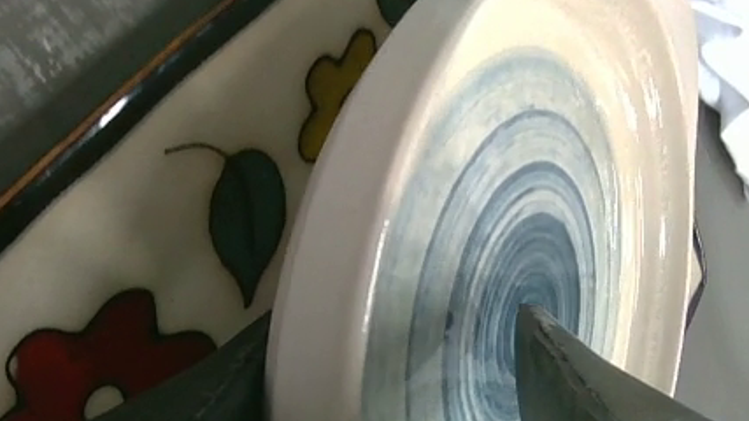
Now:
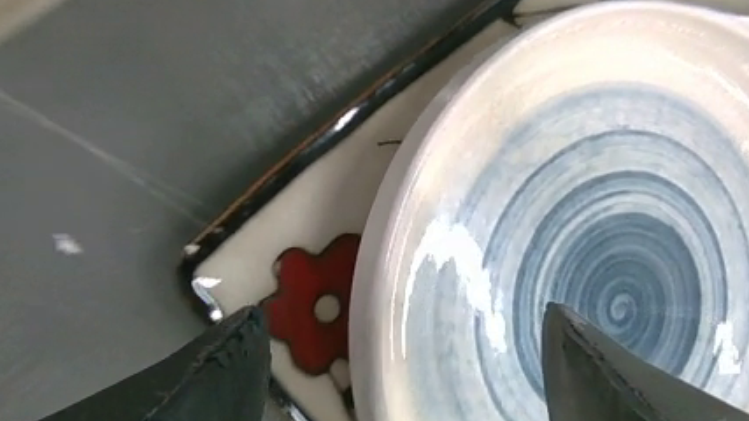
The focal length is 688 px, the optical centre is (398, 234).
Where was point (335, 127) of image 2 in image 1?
[94, 129]
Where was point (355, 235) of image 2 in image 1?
[144, 292]
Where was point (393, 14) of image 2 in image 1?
out of view
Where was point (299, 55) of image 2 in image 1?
[11, 5]
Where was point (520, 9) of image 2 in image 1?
out of view
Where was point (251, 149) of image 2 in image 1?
out of view
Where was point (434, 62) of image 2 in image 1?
[241, 21]
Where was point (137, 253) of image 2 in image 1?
out of view
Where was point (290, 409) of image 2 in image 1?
out of view
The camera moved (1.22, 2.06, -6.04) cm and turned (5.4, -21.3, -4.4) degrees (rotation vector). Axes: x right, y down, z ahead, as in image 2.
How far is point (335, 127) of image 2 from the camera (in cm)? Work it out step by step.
In image 1: (94, 129)
Lens distortion: small
With the camera's turn undone = (94, 129) rotated by (-5.4, 21.3, 4.4) degrees = (375, 190)
Parallax in y = 190 - 127 = 63 px
Pixels from centre = 190 - 234 = -44 px
Depth = (focal length * move down - pixels from centre * move ahead) / parallax = (688 * 2.06 - (-44) * (-6.04)) / 63 = (1417.28 - 265.76) / 63 = 1151.52 / 63 = 18.3 cm
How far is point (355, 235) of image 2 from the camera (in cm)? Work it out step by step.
In image 1: (144, 292)
Lens distortion: small
With the camera's turn undone = (144, 292) rotated by (-5.4, 21.3, 4.4) degrees = (403, 344)
Parallax in y = 344 - 235 = 109 px
Pixels from centre = 344 - 234 = 110 px
Depth = (focal length * move down - pixels from centre * move ahead) / parallax = (688 * 2.06 - 110 * (-6.04)) / 109 = (1417.28 - (-664.4)) / 109 = 2081.68 / 109 = 19.1 cm
